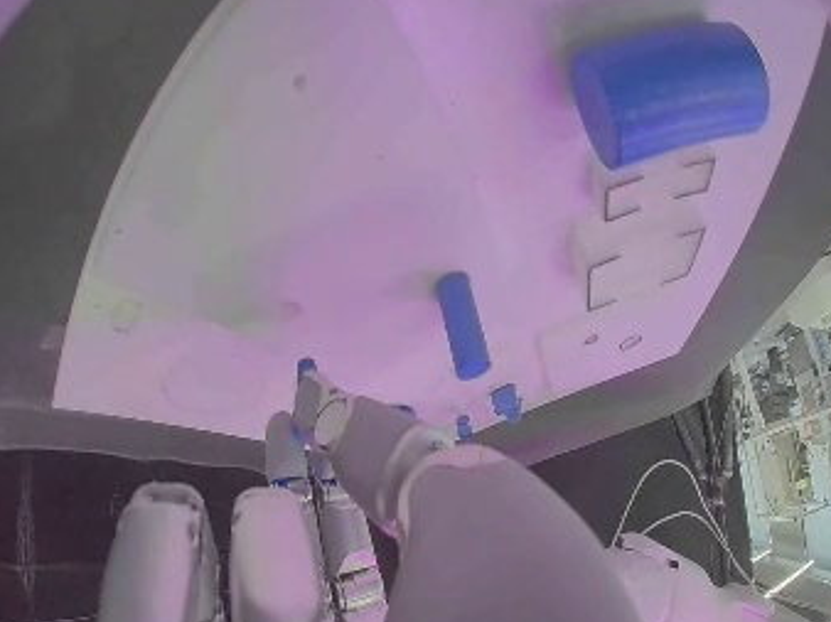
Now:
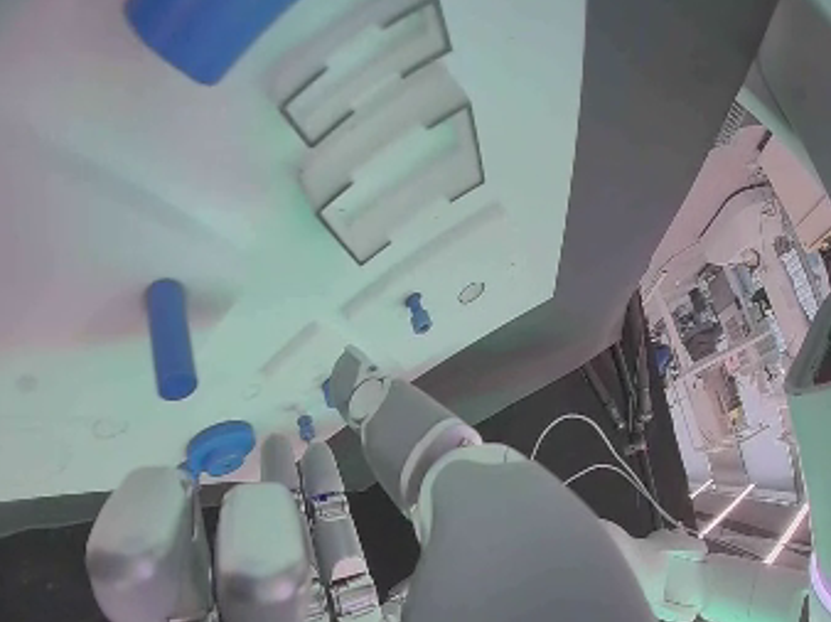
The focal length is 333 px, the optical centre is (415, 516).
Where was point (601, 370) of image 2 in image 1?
[689, 420]
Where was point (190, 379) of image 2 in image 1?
[483, 364]
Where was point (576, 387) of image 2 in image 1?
[664, 433]
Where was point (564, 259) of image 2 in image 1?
[697, 327]
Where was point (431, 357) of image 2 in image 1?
[573, 387]
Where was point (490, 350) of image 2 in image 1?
[614, 389]
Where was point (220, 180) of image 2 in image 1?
[526, 211]
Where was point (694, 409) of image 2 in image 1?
[761, 472]
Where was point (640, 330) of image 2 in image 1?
[730, 389]
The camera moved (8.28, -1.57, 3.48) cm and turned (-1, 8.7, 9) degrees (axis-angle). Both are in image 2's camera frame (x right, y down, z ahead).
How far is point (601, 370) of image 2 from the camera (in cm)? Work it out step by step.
Match in image 1: (689, 420)
Lens distortion: too large to triangulate
Estimated depth ≈ 66.5 cm
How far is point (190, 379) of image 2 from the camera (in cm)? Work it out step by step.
Match in image 1: (483, 364)
Lens distortion: too large to triangulate
Estimated depth ≈ 10.1 cm
